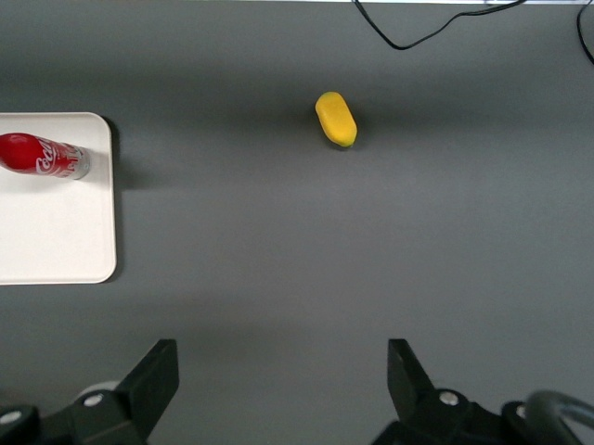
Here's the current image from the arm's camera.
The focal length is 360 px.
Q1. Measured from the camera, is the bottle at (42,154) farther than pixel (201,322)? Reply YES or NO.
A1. NO

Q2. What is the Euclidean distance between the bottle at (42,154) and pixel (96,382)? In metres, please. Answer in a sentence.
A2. The distance from the bottle at (42,154) to pixel (96,382) is 0.369 metres.

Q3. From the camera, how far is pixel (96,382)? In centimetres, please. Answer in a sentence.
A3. Along the camera's viewing axis, pixel (96,382) is 57.5 centimetres out.

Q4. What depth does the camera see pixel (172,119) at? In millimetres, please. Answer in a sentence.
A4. Pixel (172,119) lies at roughly 563 millimetres from the camera.

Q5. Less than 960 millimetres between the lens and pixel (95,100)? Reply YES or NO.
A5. YES

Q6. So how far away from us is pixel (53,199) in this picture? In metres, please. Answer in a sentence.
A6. From the lens, pixel (53,199) is about 0.559 metres away.

